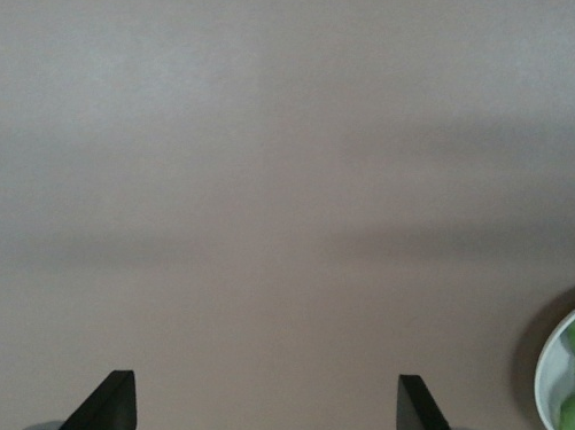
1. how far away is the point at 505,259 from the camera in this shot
About 410 mm
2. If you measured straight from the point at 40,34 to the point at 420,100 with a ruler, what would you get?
About 330 mm
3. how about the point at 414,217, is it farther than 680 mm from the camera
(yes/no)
No
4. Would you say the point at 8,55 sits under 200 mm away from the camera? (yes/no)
No
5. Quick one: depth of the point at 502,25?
About 363 mm
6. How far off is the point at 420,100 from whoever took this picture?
About 381 mm
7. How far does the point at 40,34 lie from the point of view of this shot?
About 387 mm
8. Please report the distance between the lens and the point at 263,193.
About 408 mm
